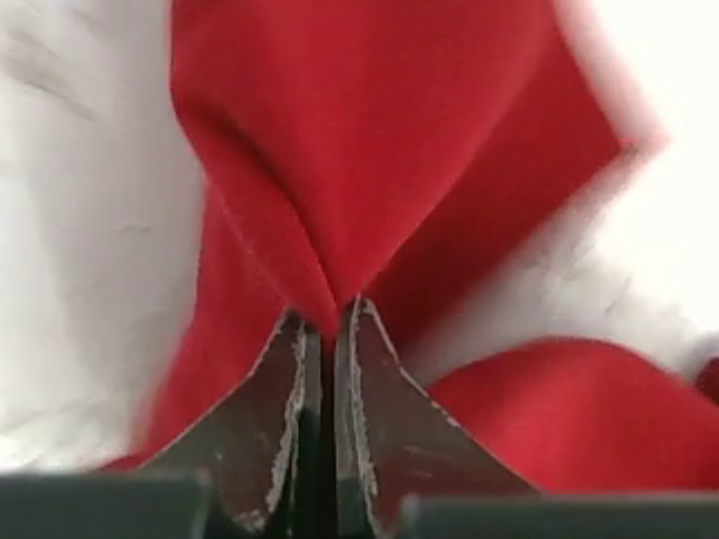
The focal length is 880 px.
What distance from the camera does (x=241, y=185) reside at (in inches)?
7.25

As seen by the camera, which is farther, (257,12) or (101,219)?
(101,219)

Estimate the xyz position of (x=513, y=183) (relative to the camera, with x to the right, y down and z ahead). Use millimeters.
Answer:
(54, -31, 309)

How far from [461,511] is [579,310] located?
32.4cm

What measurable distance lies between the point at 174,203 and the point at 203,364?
5.1cm

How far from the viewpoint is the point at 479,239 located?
1.021 ft

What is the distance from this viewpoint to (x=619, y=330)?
1.173ft

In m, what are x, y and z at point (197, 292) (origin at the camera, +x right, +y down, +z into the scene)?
(-0.052, 0.007, 0.280)

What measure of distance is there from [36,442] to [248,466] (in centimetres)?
22.2

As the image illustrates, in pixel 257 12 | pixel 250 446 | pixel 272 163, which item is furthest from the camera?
pixel 257 12

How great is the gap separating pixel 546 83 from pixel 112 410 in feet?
0.603

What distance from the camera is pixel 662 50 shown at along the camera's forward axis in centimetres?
33.0

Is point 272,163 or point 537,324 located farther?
point 537,324

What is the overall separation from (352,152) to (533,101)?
112 mm

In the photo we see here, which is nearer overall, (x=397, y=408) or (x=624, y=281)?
(x=397, y=408)

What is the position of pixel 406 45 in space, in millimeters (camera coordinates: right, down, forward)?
(13, -63, 244)

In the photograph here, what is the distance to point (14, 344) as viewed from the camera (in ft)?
0.878

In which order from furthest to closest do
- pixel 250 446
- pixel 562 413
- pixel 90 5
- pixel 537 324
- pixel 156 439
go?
pixel 537 324 → pixel 562 413 → pixel 156 439 → pixel 90 5 → pixel 250 446

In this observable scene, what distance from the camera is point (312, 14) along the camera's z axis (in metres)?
0.228

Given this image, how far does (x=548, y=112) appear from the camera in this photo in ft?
1.006

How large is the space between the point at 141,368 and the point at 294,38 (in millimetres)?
125

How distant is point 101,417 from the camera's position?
28.4 cm

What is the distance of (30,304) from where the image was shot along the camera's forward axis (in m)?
0.266
